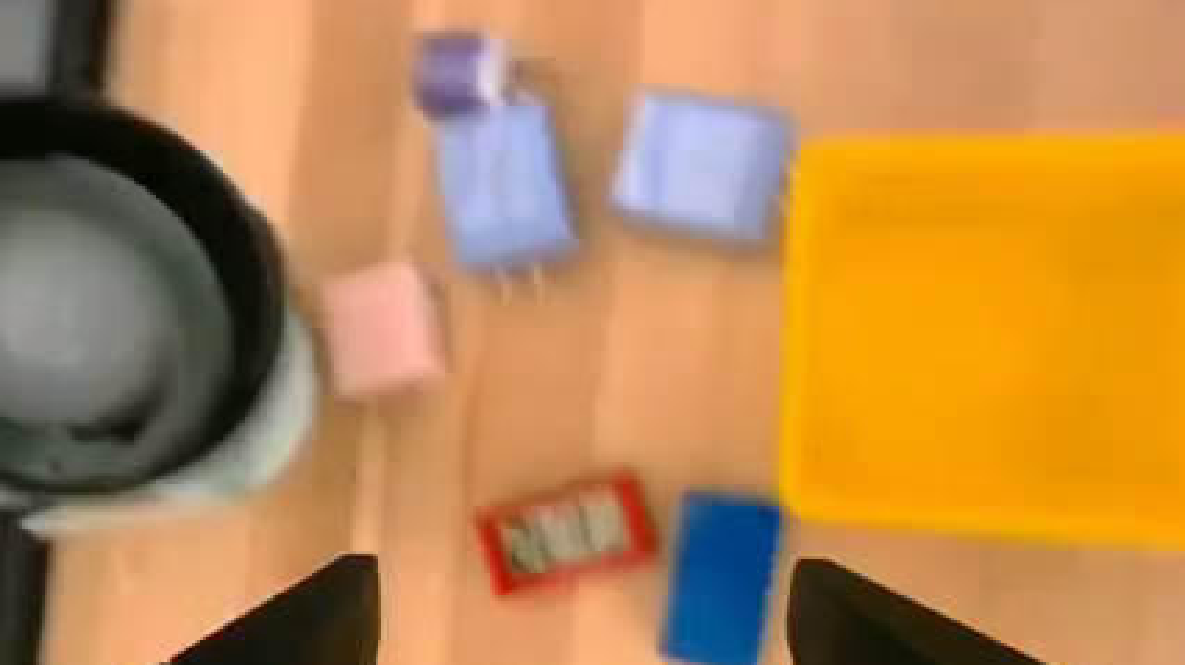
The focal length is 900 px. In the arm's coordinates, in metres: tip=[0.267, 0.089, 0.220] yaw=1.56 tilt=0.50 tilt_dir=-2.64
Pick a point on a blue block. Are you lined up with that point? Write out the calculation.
Blue block: pixel (727, 582)
Where the gripper would land: (691, 540)
Offset right in the picture ≈ 0.012 m
Offset up in the picture ≈ -0.015 m
Picture right, in the arm's axes = (cos(yaw), sin(yaw)) = (cos(1.56), sin(1.56)) = (0.011, 1.000)
Picture up, in the arm's axes = (-sin(yaw), cos(yaw)) = (-1.000, 0.011)
Move = offset right × picture right + offset up × picture up = 0.012 × (0.011, 1.000) + (-0.015) × (-1.000, 0.011) = (0.015, 0.012) m
Goal = tip + move = (0.267, 0.089) + (0.015, 0.012) = (0.282, 0.101) m
Length of the move = √(0.015² + 0.012²) = 0.019 m
Lined up (within 0.02 m)? 0.019 < 0.02, so yes
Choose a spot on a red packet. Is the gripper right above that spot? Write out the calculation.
Red packet: pixel (560, 532)
Where the gripper would land: (691, 540)
Offset right in the picture ≈ -0.048 m
Offset up in the picture ≈ 0.002 m
Picture right, in the arm's axes = (cos(yaw), sin(yaw)) = (cos(1.56), sin(1.56)) = (0.011, 1.000)
Picture up, in the arm's axes = (-sin(yaw), cos(yaw)) = (-1.000, 0.011)
Move = offset right × picture right + offset up × picture up = -0.048 × (0.011, 1.000) + 0.002 × (-1.000, 0.011) = (-0.003, -0.048) m
Goal = tip + move = (0.267, 0.089) + (-0.003, -0.048) = (0.264, 0.041) m
Length of the move = √((-0.003)² + (-0.048)²) = 0.048 m
Lined up (within 0.02 m)? 0.048 ≥ 0.02, so no
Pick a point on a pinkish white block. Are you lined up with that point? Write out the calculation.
Pinkish white block: pixel (382, 326)
Where the gripper would land: (691, 540)
Offset right in the picture ≈ -0.112 m
Offset up in the picture ≈ 0.081 m
Picture right, in the arm's axes = (cos(yaw), sin(yaw)) = (cos(1.56), sin(1.56)) = (0.011, 1.000)
Picture up, in the arm's axes = (-sin(yaw), cos(yaw)) = (-1.000, 0.011)
Move = offset right × picture right + offset up × picture up = -0.112 × (0.011, 1.000) + 0.081 × (-1.000, 0.011) = (-0.082, -0.111) m
Goal = tip + move = (0.267, 0.089) + (-0.082, -0.111) = (0.185, -0.022) m
Length of the move = √((-0.082)² + (-0.111)²) = 0.138 m
Lined up (within 0.02 m)? 0.138 ≥ 0.02, so no
